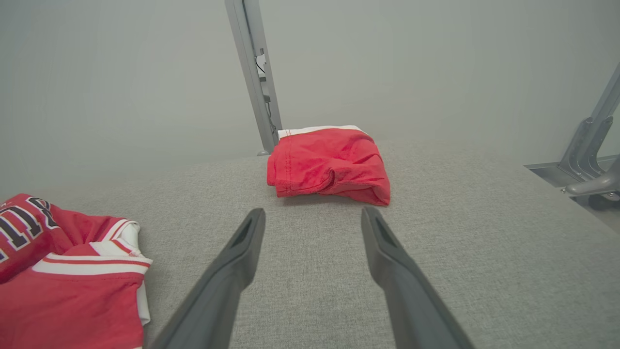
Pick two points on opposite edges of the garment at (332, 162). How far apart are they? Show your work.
Physical size ≈ 14.0 cm
Opposite edges: (269, 157), (384, 167)
Size in pixels = √((384 - 269)² + (167 - 157)²) = 115 px
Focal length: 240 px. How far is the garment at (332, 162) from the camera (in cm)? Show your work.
Distance = focal length × physical size / size in pixels = 240 × 14.0 / 115 = 29.2 cm
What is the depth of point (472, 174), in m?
0.306
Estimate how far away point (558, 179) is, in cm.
75.4
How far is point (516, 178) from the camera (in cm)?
29.3
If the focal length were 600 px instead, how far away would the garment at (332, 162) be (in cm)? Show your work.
Distance = focal length × physical size / size in pixels = 600 × 14.0 / 115 = 73.0 cm
